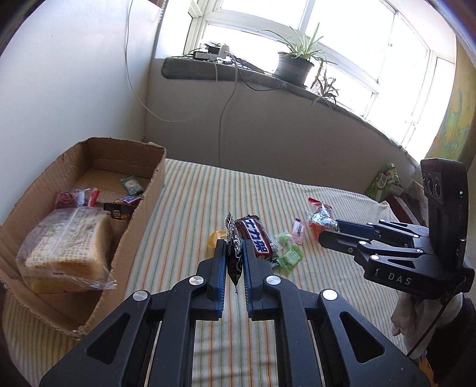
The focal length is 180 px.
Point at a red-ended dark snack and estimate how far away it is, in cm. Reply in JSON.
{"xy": [250, 227], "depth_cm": 23.2}
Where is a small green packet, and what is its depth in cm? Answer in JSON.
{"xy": [293, 255], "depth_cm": 22.9}
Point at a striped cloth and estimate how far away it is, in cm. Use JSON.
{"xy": [235, 349], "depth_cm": 13.0}
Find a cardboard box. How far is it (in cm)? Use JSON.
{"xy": [98, 163], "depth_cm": 25.5}
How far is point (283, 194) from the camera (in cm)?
34.2
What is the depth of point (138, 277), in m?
0.164
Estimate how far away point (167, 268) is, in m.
0.183
